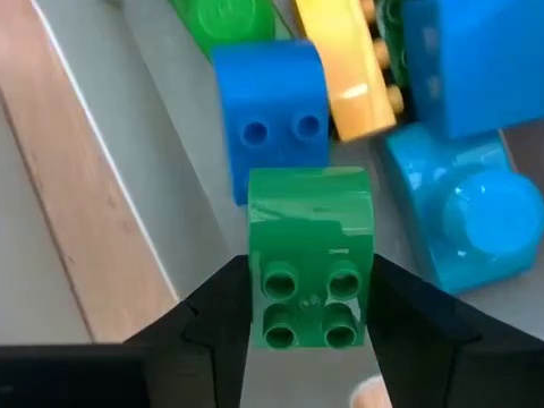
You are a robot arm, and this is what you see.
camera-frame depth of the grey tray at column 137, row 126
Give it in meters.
0.130 m
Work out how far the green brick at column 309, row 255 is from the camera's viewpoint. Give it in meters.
0.092 m
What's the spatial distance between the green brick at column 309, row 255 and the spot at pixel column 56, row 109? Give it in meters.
0.146 m
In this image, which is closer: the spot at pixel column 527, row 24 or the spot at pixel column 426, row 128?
the spot at pixel column 527, row 24
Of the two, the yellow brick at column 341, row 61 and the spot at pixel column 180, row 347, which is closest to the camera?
the spot at pixel column 180, row 347
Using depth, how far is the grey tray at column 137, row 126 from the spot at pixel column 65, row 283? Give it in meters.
0.097 m
